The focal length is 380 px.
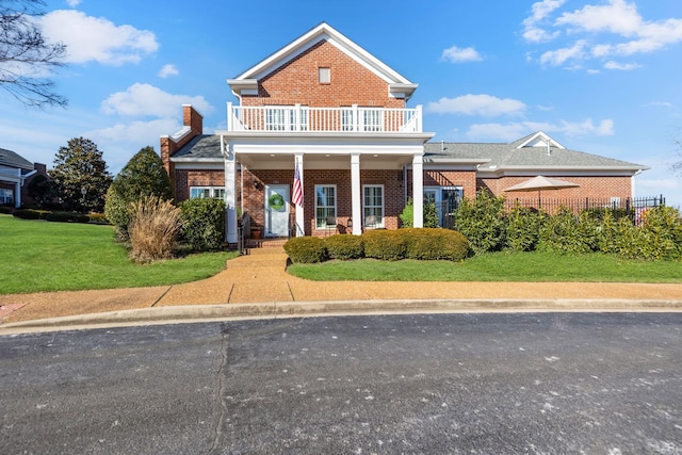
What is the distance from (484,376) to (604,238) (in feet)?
39.4

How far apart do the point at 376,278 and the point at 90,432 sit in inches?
284

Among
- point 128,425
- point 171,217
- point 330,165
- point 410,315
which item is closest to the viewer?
point 128,425

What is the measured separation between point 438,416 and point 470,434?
313 millimetres

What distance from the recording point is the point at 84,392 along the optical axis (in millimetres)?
3543

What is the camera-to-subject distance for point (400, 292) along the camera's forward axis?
8.00 meters

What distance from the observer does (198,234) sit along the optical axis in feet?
41.7

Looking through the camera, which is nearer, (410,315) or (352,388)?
(352,388)

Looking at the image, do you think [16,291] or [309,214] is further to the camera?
[309,214]

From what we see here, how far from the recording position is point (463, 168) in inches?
718

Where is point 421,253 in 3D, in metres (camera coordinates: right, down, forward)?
(2.64, 0.84, 12.54)

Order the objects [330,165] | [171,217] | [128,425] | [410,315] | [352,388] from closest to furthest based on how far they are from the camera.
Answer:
[128,425] → [352,388] → [410,315] → [171,217] → [330,165]

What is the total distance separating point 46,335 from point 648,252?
52.0ft

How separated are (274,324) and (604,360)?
4.36 metres

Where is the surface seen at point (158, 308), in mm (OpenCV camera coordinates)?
(-3073, 1362, 6422)

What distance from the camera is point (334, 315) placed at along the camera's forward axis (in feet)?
21.4

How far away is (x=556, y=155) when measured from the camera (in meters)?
21.2

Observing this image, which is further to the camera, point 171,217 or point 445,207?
point 445,207

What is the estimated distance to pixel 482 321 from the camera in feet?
20.4

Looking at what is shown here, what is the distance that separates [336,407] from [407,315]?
3524 mm

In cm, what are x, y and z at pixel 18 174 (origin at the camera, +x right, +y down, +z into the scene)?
(-2857, -472, 3384)

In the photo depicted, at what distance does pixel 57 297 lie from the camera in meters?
7.25

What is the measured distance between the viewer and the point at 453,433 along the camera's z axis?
2.84 meters
